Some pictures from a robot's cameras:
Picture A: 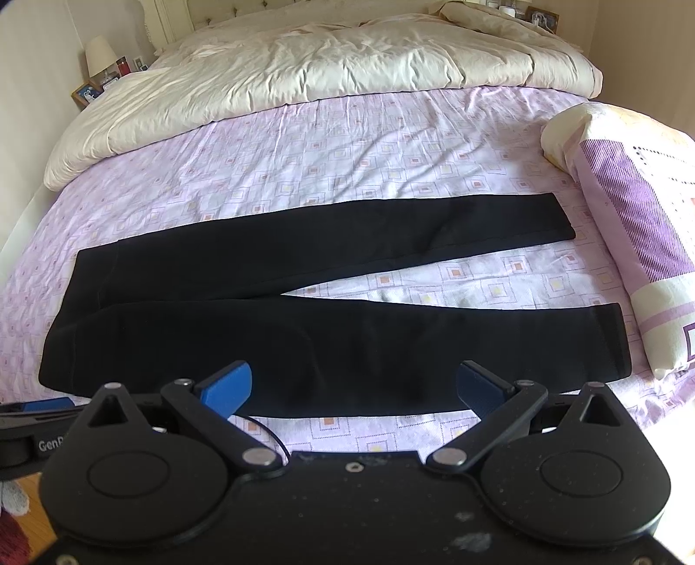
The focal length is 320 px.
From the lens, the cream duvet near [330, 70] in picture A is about 63.1cm away.
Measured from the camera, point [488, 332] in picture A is 33.7cm away.
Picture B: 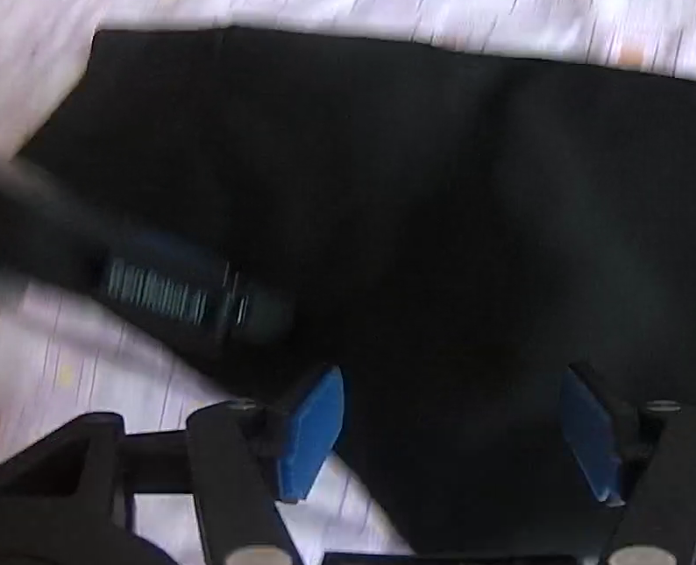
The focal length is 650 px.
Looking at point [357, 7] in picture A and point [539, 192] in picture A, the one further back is point [357, 7] in picture A.
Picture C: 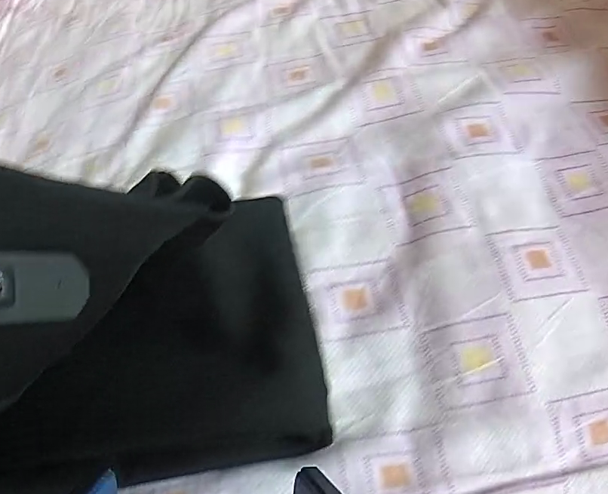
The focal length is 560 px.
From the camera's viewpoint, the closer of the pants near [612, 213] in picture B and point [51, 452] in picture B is point [51, 452] in picture B.
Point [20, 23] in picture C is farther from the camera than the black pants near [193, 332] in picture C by 22.7cm.
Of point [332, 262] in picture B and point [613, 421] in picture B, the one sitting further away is point [332, 262] in picture B.
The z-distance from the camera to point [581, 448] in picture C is 19.2cm.
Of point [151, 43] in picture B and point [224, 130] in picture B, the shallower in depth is point [224, 130] in picture B.
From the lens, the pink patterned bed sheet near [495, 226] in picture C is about 25.4cm away.
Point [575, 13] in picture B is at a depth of 25.1cm.
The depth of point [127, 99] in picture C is 35.3cm.
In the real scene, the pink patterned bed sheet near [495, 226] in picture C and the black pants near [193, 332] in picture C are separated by 14.6cm, point to point.
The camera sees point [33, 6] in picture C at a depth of 48.2cm.
